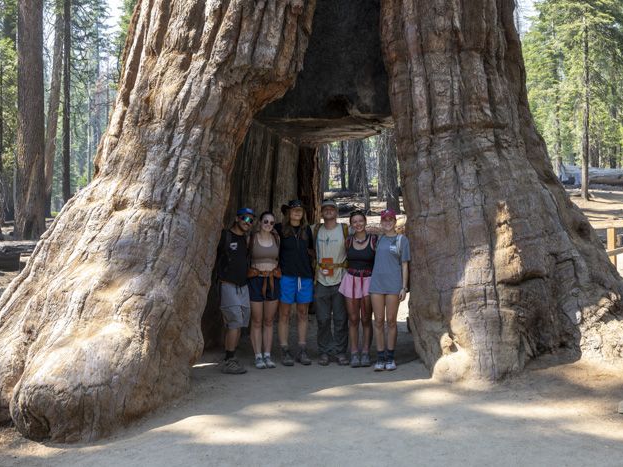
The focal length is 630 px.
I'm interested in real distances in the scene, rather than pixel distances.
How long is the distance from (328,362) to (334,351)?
0.16 metres

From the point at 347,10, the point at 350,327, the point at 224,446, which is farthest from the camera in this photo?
the point at 347,10

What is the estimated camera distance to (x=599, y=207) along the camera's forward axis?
85.3ft

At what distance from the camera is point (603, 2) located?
25507mm

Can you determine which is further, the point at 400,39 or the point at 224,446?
the point at 400,39

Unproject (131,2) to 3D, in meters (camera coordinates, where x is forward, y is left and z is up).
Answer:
(32.16, 9.30, 11.93)

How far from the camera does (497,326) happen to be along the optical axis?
5719 mm

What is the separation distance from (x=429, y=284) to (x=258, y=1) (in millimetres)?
3371

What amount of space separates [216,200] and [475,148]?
2697 mm

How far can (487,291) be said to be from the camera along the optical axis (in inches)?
231

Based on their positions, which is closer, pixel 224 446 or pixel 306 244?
pixel 224 446

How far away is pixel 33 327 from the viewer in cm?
536

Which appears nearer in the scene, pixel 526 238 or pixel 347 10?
pixel 526 238

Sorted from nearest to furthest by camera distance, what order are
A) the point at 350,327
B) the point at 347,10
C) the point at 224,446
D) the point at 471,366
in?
the point at 224,446 < the point at 471,366 < the point at 350,327 < the point at 347,10

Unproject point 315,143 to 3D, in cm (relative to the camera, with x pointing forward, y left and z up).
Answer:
(1023, -6, 147)

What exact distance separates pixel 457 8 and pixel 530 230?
2.52 meters

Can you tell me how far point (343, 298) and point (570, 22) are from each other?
939 inches

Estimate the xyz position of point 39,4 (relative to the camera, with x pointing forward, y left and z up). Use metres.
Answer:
(16.33, 7.15, 6.02)

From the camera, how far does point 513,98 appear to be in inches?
280

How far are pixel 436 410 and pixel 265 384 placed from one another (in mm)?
1722

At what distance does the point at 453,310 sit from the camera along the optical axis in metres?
6.00

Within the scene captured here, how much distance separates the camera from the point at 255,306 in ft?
21.6

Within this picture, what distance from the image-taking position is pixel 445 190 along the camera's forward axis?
642 centimetres
